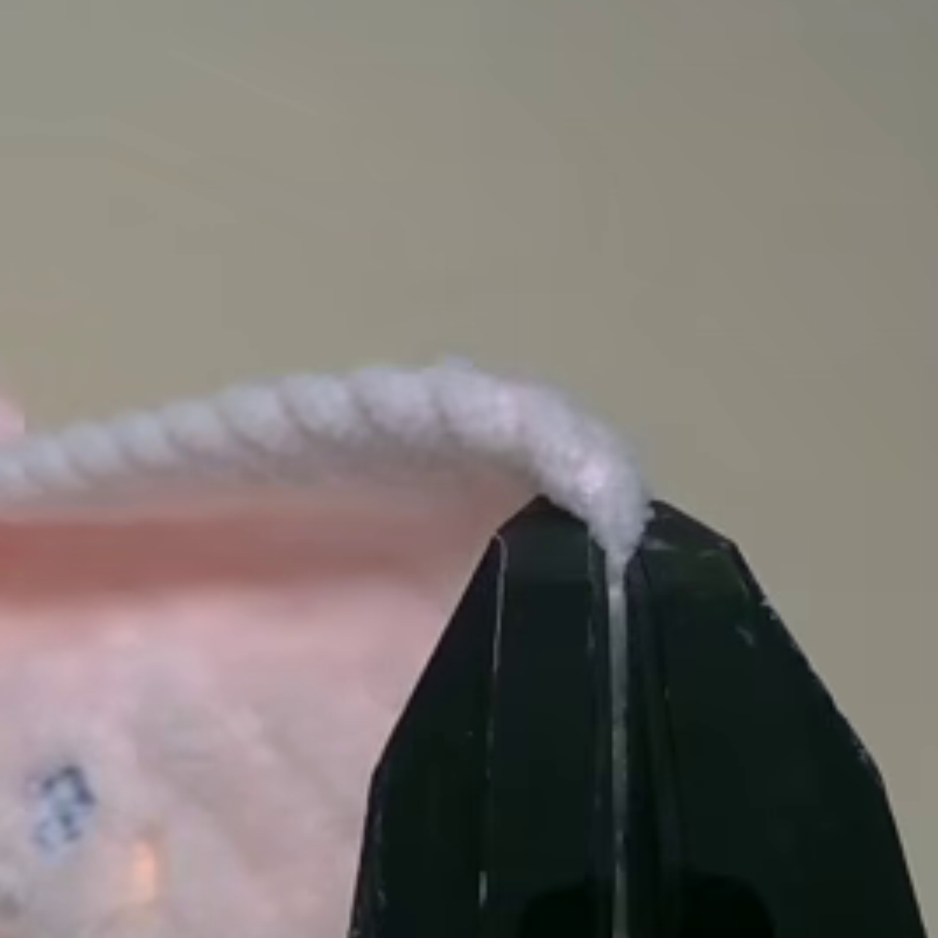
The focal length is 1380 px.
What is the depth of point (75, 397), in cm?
31.7
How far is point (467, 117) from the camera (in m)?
0.456
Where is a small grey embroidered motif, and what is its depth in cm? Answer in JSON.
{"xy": [64, 799], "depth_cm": 19.5}
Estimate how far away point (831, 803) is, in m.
0.085
